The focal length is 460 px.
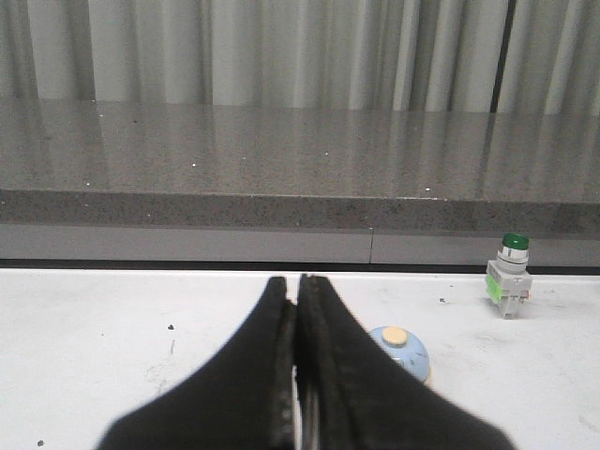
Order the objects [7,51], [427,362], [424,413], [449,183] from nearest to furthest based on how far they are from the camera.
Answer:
1. [424,413]
2. [427,362]
3. [449,183]
4. [7,51]

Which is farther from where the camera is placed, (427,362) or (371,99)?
(371,99)

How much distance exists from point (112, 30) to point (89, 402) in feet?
2.898

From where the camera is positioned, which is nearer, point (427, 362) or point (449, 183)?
point (427, 362)

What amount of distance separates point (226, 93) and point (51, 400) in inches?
33.17

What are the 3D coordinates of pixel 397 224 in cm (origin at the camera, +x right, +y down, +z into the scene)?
(11.0, 2.3, 52.5)

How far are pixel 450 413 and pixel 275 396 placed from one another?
0.024 metres

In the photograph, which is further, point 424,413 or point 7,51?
point 7,51

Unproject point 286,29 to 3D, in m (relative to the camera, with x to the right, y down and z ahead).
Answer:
(-0.033, -0.398, 1.052)

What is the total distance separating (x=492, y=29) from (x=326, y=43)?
1.238 ft

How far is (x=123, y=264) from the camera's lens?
0.546m

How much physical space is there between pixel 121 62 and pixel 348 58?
1.709ft

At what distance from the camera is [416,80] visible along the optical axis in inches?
43.86

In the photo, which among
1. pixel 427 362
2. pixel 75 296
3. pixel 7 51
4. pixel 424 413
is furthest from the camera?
pixel 7 51

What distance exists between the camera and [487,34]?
1061 millimetres

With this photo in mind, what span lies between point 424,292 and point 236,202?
0.756ft

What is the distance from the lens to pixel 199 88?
3.592 feet

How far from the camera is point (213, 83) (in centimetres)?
108.8

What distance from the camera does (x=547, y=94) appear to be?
3.656 feet

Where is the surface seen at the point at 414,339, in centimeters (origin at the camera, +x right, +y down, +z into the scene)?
(9.2, 11.0, 37.3)

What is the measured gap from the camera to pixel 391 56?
1.087m

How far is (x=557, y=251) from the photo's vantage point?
21.84 inches

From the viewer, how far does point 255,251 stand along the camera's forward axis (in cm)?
54.2
